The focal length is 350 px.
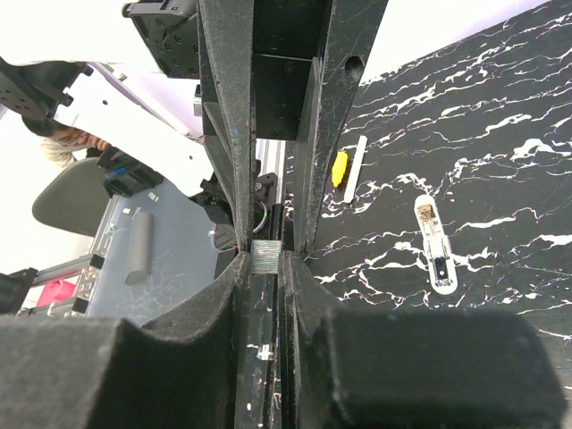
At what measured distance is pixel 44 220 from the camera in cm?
123.0

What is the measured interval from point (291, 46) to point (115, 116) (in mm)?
342

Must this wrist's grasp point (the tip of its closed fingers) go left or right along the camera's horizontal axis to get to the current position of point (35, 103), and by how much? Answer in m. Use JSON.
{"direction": "left", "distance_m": 0.260}

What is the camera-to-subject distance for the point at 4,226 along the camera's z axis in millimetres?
1313

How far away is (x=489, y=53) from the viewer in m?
0.53

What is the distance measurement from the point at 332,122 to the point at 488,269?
0.33 m

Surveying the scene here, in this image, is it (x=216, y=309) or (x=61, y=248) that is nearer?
(x=216, y=309)

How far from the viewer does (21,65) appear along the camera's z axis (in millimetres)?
353

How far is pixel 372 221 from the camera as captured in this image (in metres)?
0.50

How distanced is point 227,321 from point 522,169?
1.517ft

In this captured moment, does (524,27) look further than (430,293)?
Yes

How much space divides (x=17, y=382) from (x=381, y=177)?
0.53 meters

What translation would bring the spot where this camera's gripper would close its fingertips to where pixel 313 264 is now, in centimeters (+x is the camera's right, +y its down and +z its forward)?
(4.7, 5.2, 36.3)

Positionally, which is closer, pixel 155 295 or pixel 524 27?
pixel 524 27

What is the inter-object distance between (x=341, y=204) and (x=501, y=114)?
24.8 cm

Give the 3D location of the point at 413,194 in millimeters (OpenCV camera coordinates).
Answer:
(174, -32, 482)

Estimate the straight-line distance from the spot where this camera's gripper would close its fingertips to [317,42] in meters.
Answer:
0.10

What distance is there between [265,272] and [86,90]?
14.65 inches

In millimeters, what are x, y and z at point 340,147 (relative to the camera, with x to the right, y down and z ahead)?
(93, -121, 601)

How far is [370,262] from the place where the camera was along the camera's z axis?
466mm

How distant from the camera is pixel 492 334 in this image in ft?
0.11

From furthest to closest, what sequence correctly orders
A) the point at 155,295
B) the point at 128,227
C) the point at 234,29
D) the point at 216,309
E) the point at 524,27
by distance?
the point at 128,227, the point at 155,295, the point at 524,27, the point at 234,29, the point at 216,309

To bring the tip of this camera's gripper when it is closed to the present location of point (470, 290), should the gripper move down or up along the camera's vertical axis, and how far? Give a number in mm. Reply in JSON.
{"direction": "down", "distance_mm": 63}

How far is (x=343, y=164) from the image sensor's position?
0.56m

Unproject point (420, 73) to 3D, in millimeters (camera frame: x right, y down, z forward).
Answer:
(226, -243, 589)

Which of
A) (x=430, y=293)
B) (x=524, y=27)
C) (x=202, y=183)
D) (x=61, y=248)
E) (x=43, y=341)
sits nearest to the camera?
(x=43, y=341)

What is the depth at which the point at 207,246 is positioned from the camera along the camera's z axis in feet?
2.17
